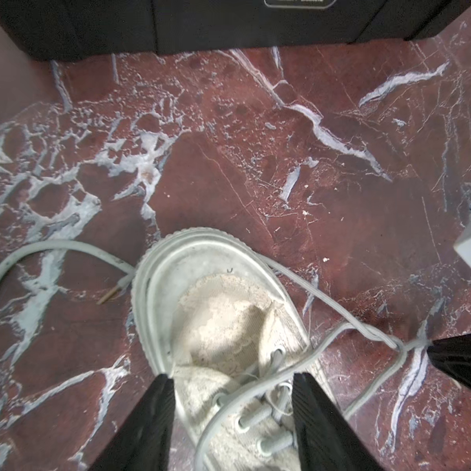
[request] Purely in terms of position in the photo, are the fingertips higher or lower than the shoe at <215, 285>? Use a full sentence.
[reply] In the photo, the fingertips appear lower than the shoe at <215, 285>.
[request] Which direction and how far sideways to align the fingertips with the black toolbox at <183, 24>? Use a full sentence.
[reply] For the fingers to line up with the black toolbox at <183, 24>, the hand should shift 0.036 m left.
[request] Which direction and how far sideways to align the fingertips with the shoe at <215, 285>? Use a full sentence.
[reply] For the fingers to line up with the shoe at <215, 285>, the hand should shift 0.010 m left.
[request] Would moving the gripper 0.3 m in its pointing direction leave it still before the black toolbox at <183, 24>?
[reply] No.
